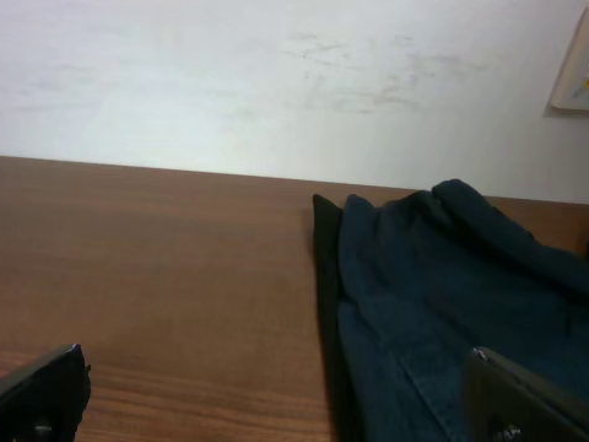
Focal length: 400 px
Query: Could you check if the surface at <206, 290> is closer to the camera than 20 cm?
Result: no
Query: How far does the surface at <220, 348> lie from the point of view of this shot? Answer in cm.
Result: The surface at <220, 348> sits about 32.1 cm away.
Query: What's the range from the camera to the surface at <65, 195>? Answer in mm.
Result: Depth: 525 mm.
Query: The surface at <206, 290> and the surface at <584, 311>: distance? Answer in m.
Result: Around 0.345 m, point to point.
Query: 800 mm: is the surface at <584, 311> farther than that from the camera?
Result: no
